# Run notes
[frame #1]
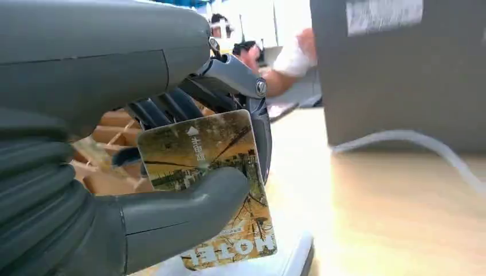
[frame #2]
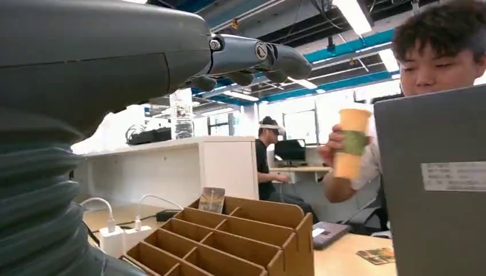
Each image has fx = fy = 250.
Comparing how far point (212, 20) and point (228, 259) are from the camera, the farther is point (212, 20).
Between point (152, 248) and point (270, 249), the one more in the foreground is point (270, 249).
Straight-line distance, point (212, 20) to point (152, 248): 289 cm.
